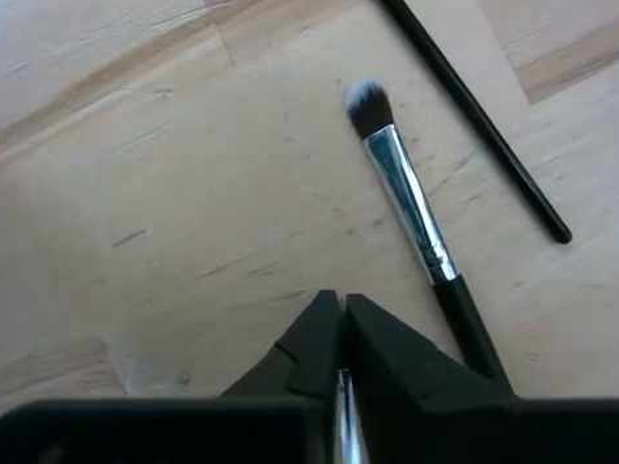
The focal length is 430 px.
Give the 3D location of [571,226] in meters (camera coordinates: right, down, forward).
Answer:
(0.065, -0.001, 0.105)

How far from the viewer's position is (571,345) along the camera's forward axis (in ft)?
0.345

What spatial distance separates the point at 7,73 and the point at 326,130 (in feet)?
0.274

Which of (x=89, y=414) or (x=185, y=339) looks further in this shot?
(x=185, y=339)

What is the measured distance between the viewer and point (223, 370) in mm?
107

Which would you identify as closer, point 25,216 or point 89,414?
point 89,414

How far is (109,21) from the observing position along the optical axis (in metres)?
0.107

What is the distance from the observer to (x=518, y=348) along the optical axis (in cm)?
10.5

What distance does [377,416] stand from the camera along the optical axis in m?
0.078

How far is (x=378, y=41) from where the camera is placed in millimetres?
105

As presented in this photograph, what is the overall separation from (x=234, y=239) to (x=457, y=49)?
0.238 ft

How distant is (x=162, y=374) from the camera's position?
4.21 inches

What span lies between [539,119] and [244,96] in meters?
0.073

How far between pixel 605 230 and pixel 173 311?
0.110 m

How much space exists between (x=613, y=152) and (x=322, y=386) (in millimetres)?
94

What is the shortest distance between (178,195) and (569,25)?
10.5 centimetres

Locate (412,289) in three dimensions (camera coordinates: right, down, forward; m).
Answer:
(0.026, 0.014, 0.106)

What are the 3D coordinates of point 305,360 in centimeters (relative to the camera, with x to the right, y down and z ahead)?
(-0.1, 2.1, 6.9)

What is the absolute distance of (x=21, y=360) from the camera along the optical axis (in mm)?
108

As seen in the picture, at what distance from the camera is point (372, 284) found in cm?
10.6
